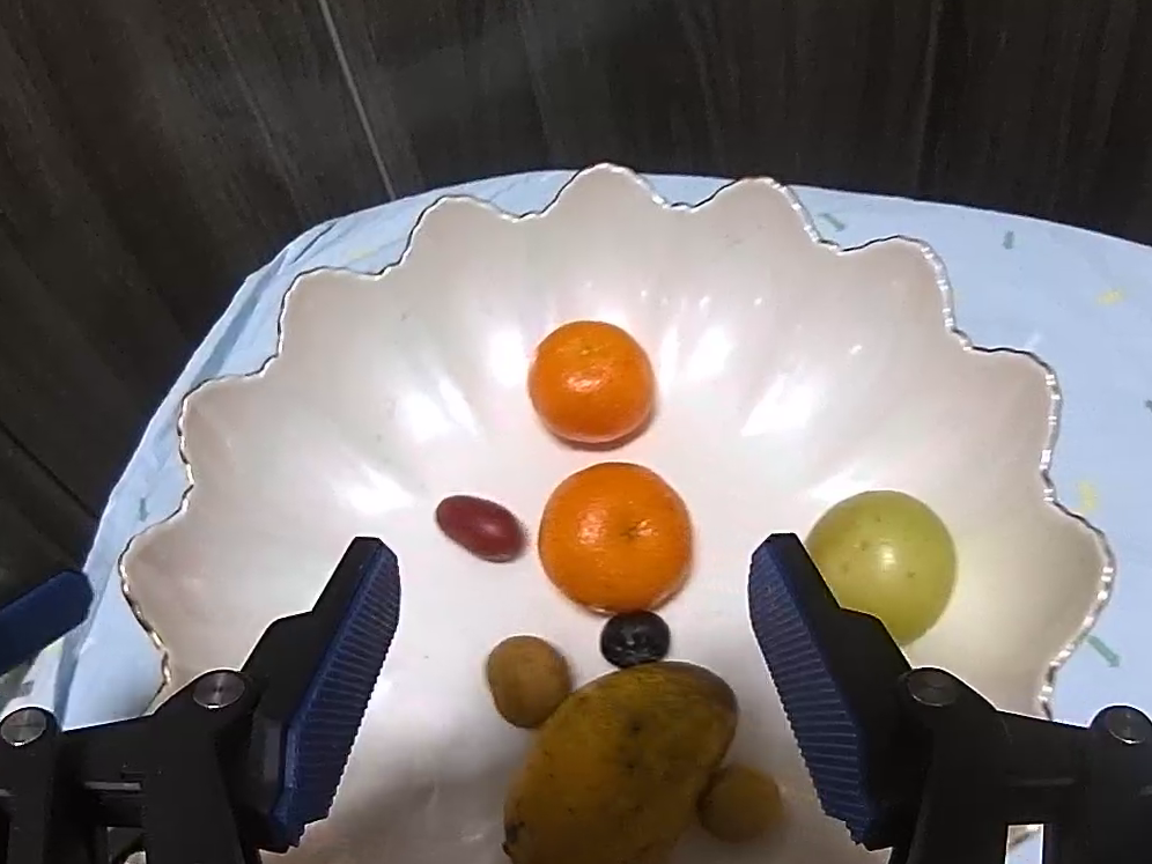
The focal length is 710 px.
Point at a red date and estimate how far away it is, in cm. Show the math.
Position in the image: (479, 528)
Edges: (441, 502), (523, 551)
Size in pixels = √((523 − 441)² + (551 − 502)²) = 96 px
Physical size ≈ 3.3 cm
Depth = focal length × physical size ÷ size in pixels = 710 × 3.3 ÷ 96 = 24.4 cm
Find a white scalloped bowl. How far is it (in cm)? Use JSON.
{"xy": [286, 398], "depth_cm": 24.5}
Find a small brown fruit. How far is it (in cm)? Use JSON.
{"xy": [529, 678], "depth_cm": 19.3}
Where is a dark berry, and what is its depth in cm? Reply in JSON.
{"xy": [635, 641], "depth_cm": 19.7}
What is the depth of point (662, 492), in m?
0.209
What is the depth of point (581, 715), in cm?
17.2
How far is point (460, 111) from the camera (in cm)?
42.4
